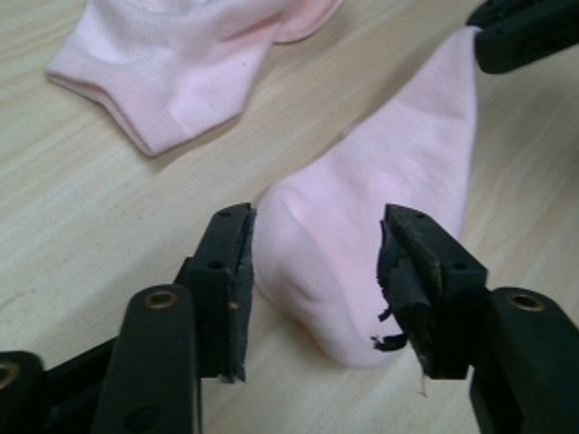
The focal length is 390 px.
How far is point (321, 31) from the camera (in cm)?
21.9
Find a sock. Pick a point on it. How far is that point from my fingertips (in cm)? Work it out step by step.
Where the fingertips would meet: at (317, 243), depth ≈ 11.4 cm
Sock: at (400, 161), depth ≈ 16.8 cm
Forward = object depth - fingertip depth = 16.8 - 11.4 = 5.4 cm
Right of the fingertips ≈ 4.0 cm
Down from the fingertips ≈ -3.1 cm
Distance = sqrt(forward^2 + right^2 + down^2) = sqrt(5.4^2 + 4.0^2 + (-3.1)^2) = 7.4 cm
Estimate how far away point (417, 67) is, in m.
0.23
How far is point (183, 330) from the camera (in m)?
0.06
